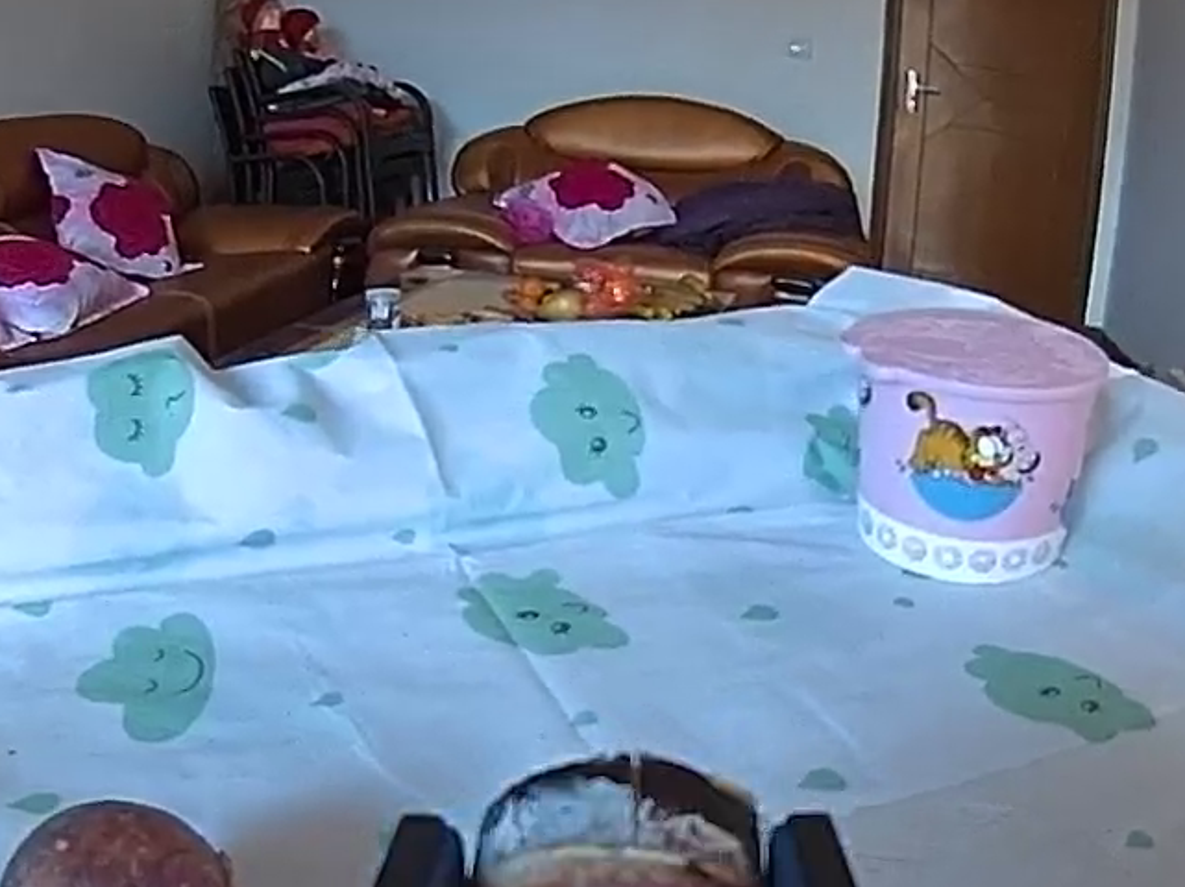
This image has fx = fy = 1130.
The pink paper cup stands eight centimetres high.
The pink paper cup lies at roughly thirty-eight centimetres from the camera.
